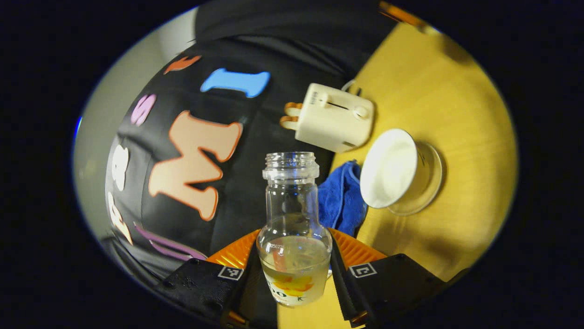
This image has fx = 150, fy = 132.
| less depth (point x=373, y=69 vs point x=292, y=165) | Point x=292, y=165 |
| larger camera distance point x=392, y=154 or point x=184, y=157 | Point x=184, y=157 |
| point x=356, y=213 camera distance | 234 mm |
| point x=314, y=78 distance from viewpoint | 480 mm |
| point x=264, y=218 camera range | 451 mm |
| direct distance point x=314, y=78–point x=292, y=165 | 548 mm |
